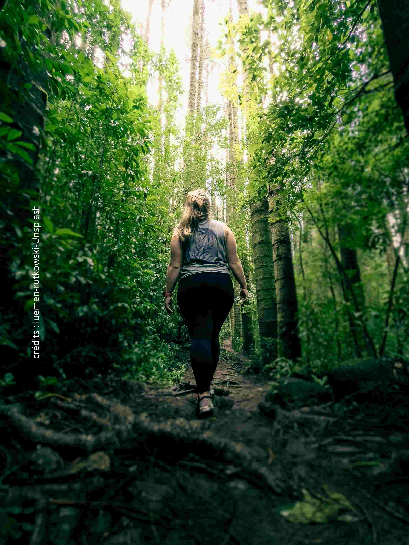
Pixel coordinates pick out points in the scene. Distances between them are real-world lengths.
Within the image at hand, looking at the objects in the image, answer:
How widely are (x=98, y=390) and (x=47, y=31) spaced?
384 cm

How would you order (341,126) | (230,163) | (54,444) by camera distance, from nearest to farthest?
(54,444) → (341,126) → (230,163)

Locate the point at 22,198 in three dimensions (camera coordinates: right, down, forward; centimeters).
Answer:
(-113, -46, 157)

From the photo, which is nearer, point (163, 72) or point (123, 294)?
point (123, 294)

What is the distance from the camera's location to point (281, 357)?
1961 millimetres

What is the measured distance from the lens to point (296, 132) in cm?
285

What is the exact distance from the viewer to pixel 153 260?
15.1 ft

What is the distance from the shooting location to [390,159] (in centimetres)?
156

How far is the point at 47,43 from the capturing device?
2.43 meters

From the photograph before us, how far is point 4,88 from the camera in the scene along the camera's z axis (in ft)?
5.32

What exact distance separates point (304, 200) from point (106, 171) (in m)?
2.23

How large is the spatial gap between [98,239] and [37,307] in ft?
2.86

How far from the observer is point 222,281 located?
7.97 feet

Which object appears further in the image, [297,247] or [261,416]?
[297,247]

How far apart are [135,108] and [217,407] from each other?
3250 mm

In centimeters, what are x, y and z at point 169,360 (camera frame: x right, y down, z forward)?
(-55, 139, 399)

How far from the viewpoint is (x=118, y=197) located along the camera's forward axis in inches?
122

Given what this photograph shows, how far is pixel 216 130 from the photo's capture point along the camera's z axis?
9375mm

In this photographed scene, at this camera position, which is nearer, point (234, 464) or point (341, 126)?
point (234, 464)

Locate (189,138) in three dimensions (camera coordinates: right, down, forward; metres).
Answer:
(-0.45, -4.09, 7.78)

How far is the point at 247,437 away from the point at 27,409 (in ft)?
4.04

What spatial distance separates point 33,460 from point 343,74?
348cm

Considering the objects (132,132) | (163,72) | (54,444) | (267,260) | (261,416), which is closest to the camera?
(54,444)
